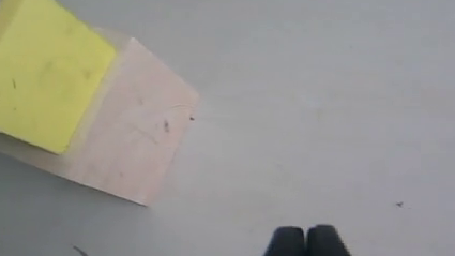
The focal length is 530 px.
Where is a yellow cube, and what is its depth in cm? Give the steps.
Position in the image: (30, 78)
Edges: (2, 132), (66, 10)
Size in pixels = √((66 − 2)² + (132 − 10)²) = 138 px
Physical size ≈ 6.0 cm
Depth = focal length × physical size ÷ size in pixels = 530 × 6.0 ÷ 138 = 23.0 cm
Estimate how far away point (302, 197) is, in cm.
30.3
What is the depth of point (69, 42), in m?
0.24
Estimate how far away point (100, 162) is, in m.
0.28
